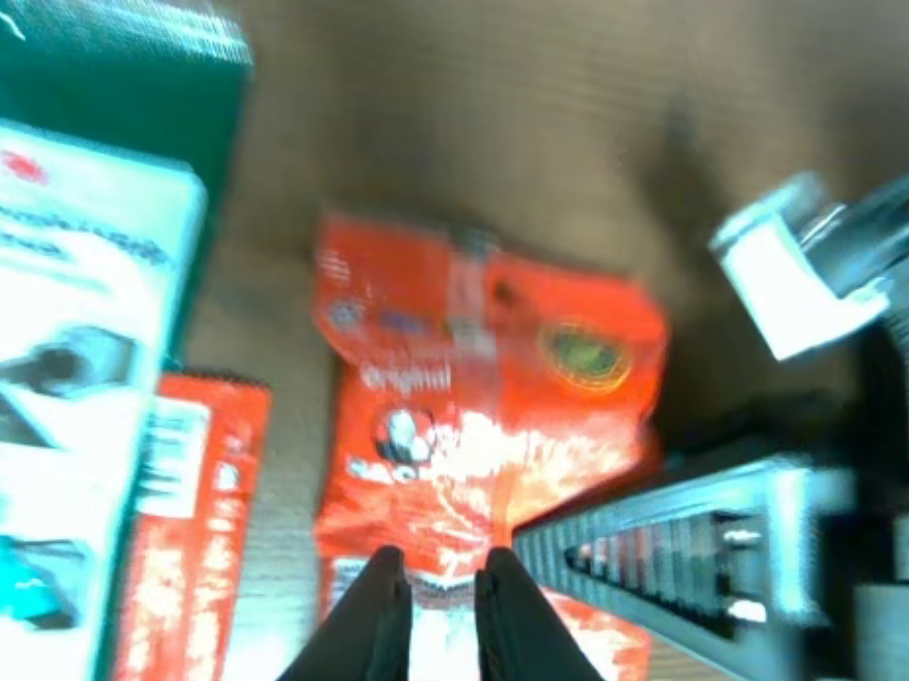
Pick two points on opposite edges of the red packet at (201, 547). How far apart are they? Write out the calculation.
Physical size ≈ 3.0 cm
Edge pixels: (134, 536), (241, 555)
Apparent size = √((241 - 134)² + (555 - 536)²) = 109 px
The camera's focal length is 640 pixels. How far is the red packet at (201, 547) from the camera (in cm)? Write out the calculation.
Distance = focal length × physical size / apparent size = 640 × 3.0 / 109 = 17.6 cm
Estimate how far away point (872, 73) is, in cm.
27.0
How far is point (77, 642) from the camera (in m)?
0.171
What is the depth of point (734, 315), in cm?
24.5
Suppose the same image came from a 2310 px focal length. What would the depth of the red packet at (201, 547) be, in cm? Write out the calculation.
Distance = focal length × physical size / apparent size = 2310 × 3.0 / 109 = 63.6 cm
